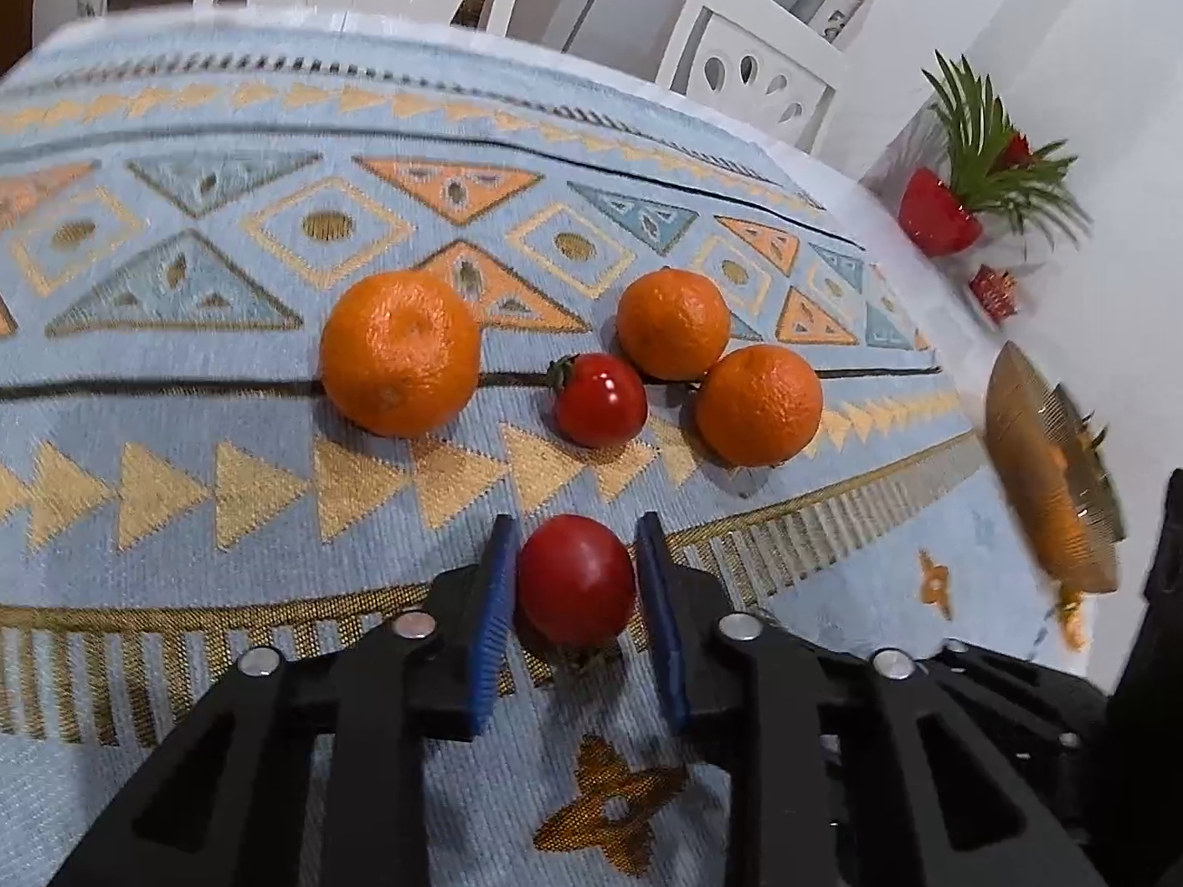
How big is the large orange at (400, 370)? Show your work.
True span ≈ 4.1 cm
Edges: (400, 270), (400, 438)
Apparent span = 438 − 270 = 168 px
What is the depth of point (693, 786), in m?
0.109
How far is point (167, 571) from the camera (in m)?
0.085
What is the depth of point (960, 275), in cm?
71.5
